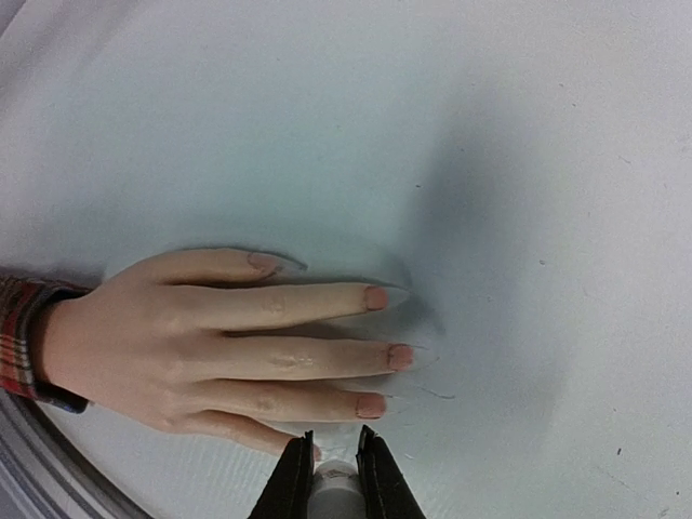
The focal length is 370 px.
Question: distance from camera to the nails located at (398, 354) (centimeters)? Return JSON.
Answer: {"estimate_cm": 14.2}

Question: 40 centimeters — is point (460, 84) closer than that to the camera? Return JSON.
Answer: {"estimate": true}

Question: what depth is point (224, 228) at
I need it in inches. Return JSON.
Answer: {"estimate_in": 7.3}

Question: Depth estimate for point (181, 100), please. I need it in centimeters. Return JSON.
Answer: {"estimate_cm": 20.9}

